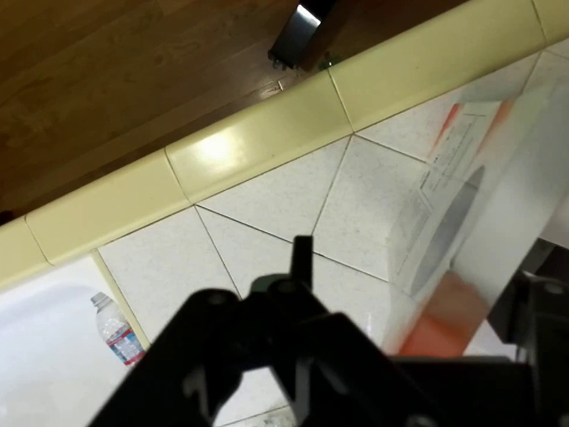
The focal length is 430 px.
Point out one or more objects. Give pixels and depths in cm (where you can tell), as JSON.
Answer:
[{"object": "clear bottle", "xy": [119, 333]}, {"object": "white-and-orange package", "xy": [501, 225], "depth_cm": 12.9}]

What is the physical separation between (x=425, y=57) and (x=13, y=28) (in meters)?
1.434

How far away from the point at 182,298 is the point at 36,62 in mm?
1261

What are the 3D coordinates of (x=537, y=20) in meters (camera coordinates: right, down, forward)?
(0.185, -0.141, 0.308)

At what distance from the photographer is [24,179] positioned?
1.462 m

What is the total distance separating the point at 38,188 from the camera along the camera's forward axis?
1460mm

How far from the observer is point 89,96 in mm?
1353

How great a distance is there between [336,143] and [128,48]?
113.6cm

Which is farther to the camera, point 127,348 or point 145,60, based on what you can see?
point 145,60

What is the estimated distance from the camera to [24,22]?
4.387ft

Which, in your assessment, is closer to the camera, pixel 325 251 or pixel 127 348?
pixel 325 251

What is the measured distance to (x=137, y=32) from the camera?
50.28 inches

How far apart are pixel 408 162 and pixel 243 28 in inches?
39.56

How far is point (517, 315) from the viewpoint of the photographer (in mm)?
125

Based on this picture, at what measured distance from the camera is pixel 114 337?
593mm

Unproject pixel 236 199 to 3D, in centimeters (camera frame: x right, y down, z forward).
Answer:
(-4.2, -1.2, 38.7)

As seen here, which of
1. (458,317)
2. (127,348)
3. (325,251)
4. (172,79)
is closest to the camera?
(458,317)

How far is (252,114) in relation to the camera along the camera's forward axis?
36.1 centimetres
